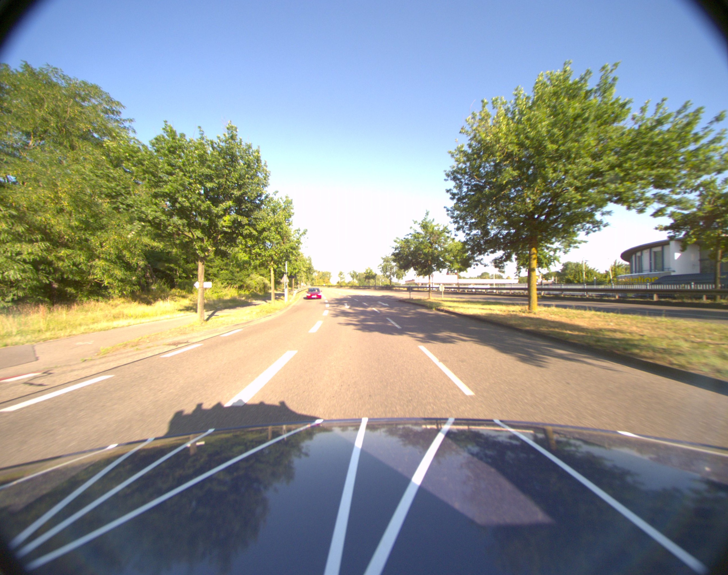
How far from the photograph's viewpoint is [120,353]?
7587mm

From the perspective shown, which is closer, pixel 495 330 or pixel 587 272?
pixel 495 330

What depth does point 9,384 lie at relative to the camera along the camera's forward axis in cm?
538

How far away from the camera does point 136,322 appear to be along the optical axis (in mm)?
12425

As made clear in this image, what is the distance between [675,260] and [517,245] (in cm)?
2452

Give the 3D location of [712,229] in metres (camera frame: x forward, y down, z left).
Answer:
(12.30, -2.93, -16.71)

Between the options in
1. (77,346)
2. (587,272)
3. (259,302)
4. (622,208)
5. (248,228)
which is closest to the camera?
(77,346)

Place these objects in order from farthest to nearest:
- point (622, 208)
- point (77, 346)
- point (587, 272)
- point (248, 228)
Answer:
1. point (587, 272)
2. point (248, 228)
3. point (622, 208)
4. point (77, 346)

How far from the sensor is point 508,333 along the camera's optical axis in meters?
8.19

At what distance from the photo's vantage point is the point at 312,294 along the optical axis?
3154 cm

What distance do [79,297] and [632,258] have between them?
50.6 metres

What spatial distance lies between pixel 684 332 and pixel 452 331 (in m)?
6.03

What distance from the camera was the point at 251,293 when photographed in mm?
34934

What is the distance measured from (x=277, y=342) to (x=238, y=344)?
125 centimetres

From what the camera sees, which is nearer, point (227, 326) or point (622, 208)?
point (622, 208)

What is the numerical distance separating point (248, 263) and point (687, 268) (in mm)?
38827

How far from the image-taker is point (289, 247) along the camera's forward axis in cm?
2025

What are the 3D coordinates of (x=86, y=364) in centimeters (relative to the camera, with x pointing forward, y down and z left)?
(678, 196, 741)

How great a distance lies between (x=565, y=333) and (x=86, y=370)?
12788 millimetres

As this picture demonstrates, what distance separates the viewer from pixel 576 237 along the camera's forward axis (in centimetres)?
1044

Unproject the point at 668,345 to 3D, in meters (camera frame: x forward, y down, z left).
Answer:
(5.85, 1.26, -6.93)

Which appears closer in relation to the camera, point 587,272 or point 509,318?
point 509,318

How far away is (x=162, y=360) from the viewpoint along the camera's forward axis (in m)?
6.82
